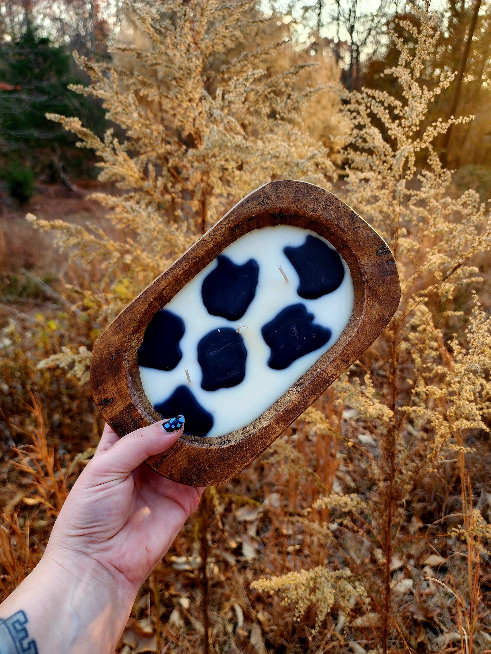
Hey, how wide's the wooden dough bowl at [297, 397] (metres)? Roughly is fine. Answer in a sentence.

Measured across, the wooden dough bowl at [297, 397] comes to 0.12 m.

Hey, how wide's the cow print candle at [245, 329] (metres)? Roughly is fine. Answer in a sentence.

Measured across, the cow print candle at [245, 329] comes to 0.09 m.

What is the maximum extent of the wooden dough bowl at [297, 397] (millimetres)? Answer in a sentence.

The estimated length of the wooden dough bowl at [297, 397] is 205 mm.

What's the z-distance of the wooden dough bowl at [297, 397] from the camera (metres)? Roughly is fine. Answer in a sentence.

The distance from the camera to the wooden dough bowl at [297, 397] is 0.27 m.

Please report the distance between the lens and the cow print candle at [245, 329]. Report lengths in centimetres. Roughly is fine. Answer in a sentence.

Looking through the camera, the cow print candle at [245, 329] is about 29 cm away.

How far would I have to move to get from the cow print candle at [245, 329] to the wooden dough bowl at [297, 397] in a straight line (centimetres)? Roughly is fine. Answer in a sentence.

The Euclidean distance from the cow print candle at [245, 329] to the wooden dough bowl at [297, 397] measures 6 cm.

